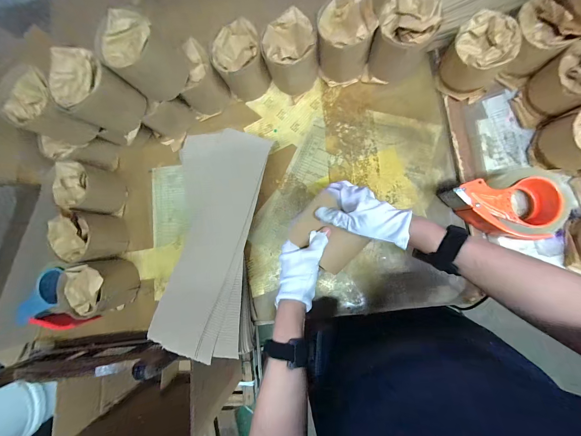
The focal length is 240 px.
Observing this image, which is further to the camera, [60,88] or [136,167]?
[136,167]

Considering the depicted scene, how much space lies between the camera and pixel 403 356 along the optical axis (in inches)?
13.82

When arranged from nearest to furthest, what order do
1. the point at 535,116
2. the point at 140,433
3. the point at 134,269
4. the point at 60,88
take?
the point at 60,88, the point at 535,116, the point at 134,269, the point at 140,433

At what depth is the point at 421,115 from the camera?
1.566 feet

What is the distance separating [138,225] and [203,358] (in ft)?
1.14

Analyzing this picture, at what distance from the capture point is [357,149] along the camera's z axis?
484 millimetres

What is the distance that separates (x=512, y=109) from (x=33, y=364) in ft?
3.83

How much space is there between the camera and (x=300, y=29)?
0.41m

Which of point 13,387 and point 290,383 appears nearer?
point 290,383

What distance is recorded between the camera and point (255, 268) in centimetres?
50.9

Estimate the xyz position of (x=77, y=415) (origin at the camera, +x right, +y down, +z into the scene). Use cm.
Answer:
(-59.2, 55.0, 67.9)

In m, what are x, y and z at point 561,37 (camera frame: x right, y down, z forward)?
(0.409, -0.273, 0.369)

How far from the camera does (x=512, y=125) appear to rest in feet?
1.49

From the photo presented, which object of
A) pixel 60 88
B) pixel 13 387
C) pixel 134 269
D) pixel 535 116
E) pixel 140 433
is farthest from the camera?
pixel 13 387

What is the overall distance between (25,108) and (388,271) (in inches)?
26.54

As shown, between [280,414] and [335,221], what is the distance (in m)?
0.26

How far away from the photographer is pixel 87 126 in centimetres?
44.8

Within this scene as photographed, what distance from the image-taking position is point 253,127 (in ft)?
1.72

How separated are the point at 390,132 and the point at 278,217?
0.28 metres

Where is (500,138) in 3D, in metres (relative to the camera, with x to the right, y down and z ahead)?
(0.391, -0.147, 0.454)

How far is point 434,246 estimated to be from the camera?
1.043 ft

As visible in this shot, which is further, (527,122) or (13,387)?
(13,387)

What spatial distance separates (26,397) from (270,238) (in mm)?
1412
